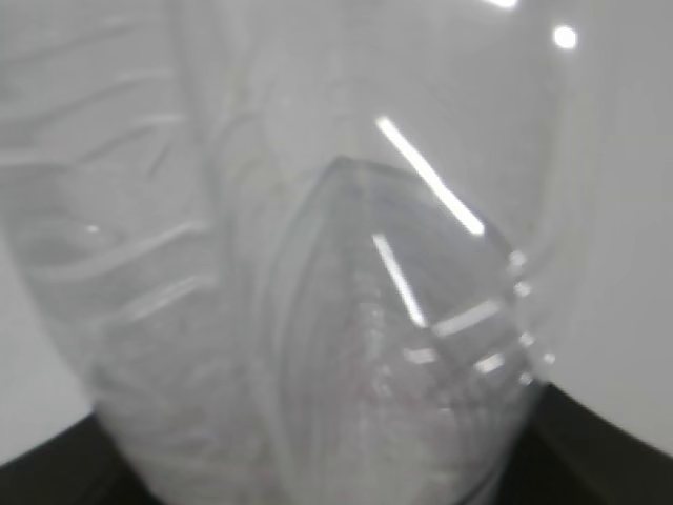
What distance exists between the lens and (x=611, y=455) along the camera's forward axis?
6.8 centimetres

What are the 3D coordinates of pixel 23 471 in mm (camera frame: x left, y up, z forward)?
(40, -30, 66)

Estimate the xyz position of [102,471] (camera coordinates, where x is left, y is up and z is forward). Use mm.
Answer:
(29, -30, 65)

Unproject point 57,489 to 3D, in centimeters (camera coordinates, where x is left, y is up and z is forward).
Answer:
(3.3, -3.0, 6.1)

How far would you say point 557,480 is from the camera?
6.4 cm

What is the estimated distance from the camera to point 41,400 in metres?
0.322

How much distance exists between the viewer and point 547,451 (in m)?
0.070

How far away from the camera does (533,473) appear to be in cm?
7.1

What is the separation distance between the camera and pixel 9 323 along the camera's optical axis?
1.075 ft

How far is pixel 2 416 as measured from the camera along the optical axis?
32.2 centimetres

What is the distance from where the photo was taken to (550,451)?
70mm

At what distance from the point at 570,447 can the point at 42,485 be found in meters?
0.067

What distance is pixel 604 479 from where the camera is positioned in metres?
0.062
